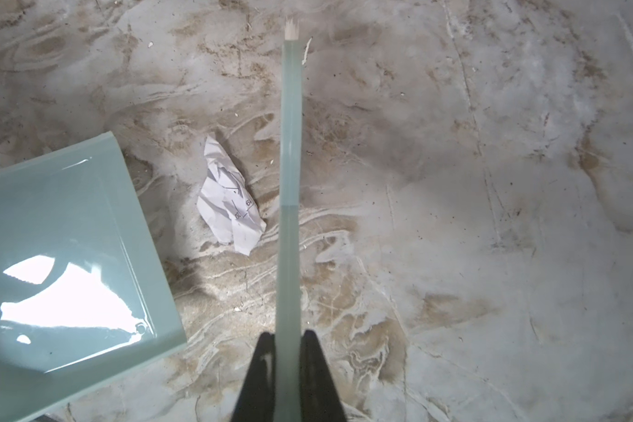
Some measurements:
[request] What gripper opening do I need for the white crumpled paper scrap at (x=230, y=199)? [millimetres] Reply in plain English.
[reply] The breadth of the white crumpled paper scrap at (x=230, y=199) is about 40 mm.
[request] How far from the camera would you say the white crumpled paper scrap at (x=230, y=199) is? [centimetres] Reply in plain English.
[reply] The camera is separated from the white crumpled paper scrap at (x=230, y=199) by 22.4 cm.
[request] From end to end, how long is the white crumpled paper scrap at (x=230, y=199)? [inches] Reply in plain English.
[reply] The span of the white crumpled paper scrap at (x=230, y=199) along its longest direction is 2.8 in.
